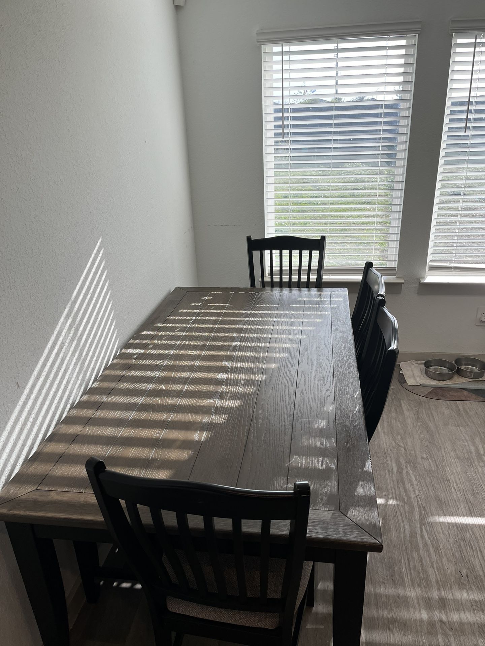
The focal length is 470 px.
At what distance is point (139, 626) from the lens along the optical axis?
1.58 meters

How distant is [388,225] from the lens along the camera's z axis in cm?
307

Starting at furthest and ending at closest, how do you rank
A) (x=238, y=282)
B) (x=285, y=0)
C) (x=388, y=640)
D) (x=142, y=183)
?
(x=238, y=282)
(x=285, y=0)
(x=142, y=183)
(x=388, y=640)

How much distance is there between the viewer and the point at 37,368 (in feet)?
4.60

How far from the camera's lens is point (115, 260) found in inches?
76.7

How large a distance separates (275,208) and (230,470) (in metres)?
2.26

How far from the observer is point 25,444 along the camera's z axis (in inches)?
52.5

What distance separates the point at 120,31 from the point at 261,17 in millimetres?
1104

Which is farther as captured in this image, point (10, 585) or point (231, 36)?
point (231, 36)

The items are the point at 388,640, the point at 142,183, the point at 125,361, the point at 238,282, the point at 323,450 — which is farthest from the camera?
the point at 238,282

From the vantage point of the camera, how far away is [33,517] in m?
1.12

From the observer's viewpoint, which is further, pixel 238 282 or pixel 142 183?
pixel 238 282

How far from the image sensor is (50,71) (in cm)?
146

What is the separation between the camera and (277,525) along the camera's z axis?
1.05 m

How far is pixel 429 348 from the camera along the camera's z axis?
10.6 ft

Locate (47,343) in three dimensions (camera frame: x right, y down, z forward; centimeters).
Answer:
(-60, 6, 146)

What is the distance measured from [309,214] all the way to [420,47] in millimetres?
1117

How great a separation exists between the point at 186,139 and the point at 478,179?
1.84m

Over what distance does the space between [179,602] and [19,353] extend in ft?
2.59

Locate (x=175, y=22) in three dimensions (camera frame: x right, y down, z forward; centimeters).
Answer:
(-40, -177, 276)

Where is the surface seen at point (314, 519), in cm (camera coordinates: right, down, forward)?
(16, 44, 105)

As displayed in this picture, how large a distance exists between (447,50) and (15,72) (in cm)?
239

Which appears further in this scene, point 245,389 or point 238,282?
point 238,282
